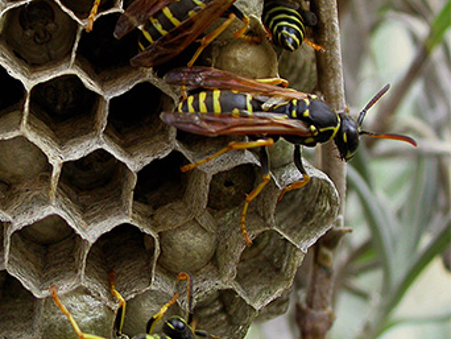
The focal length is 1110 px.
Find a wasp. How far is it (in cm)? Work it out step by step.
Pixel: (264, 122)
Opposite edges: (164, 114), (414, 145)
Span in the image = √((414 - 164)² + (145 - 114)²) = 252 px
Physical span ≈ 1.6 cm
Depth = focal length × physical span / span in the image = 1110 × 1.6 / 252 = 7.0 cm
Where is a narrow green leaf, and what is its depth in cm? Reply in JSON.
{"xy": [376, 224], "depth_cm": 8.5}
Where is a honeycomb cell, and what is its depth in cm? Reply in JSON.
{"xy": [305, 206], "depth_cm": 7.5}
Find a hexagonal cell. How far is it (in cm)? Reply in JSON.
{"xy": [4, 169], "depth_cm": 7.7}
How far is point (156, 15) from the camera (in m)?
0.07
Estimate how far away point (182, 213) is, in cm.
7.6
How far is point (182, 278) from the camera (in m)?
0.07
